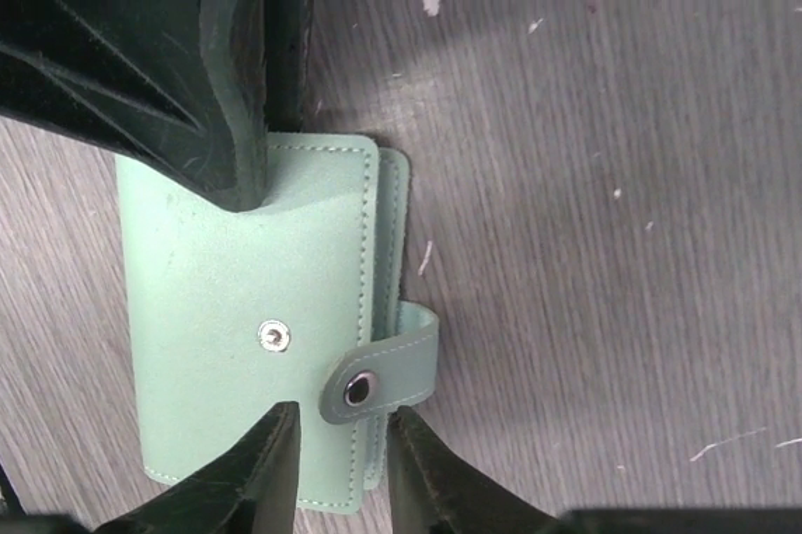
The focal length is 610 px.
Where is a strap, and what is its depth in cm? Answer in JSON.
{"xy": [382, 379], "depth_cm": 15.3}
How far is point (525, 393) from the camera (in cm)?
17.4
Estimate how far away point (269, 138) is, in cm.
15.1
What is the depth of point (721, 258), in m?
0.15
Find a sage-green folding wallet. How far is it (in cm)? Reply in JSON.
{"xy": [274, 321], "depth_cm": 16.3}
